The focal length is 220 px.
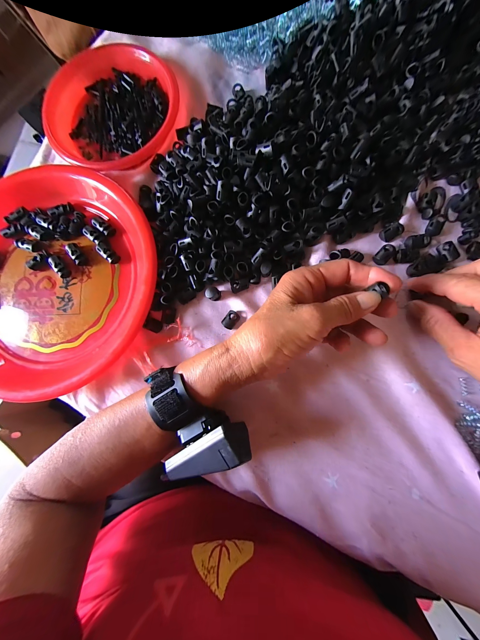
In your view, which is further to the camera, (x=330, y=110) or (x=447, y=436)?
(x=330, y=110)

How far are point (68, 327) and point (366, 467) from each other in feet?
1.128

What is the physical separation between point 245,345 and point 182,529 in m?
0.184

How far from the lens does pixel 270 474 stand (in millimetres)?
215

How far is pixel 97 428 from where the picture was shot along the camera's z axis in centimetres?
18.5

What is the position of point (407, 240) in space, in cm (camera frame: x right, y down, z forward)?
(17.4, -8.2, 23.0)

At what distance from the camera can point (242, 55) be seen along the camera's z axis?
0.276 metres

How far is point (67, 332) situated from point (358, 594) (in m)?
0.374

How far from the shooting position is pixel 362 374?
222 millimetres

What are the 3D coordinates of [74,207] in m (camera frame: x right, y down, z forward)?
(-0.200, -0.136, 0.268)

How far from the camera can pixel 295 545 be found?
0.204 m

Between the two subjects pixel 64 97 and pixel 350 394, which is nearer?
pixel 350 394

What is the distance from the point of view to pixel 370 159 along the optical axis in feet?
0.728

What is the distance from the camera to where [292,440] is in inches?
8.63

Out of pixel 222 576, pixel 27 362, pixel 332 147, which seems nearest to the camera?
pixel 222 576

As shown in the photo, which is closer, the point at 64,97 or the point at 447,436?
the point at 447,436

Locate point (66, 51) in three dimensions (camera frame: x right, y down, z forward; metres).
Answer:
(-0.318, -0.493, 0.406)

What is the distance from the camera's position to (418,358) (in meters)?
0.220

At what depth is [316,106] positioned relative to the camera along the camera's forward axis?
0.234 m

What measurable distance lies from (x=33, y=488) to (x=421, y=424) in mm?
337

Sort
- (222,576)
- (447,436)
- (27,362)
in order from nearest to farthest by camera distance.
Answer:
(222,576) → (447,436) → (27,362)

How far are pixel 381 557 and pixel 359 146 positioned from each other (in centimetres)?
37.7

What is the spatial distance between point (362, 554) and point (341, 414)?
11.6cm
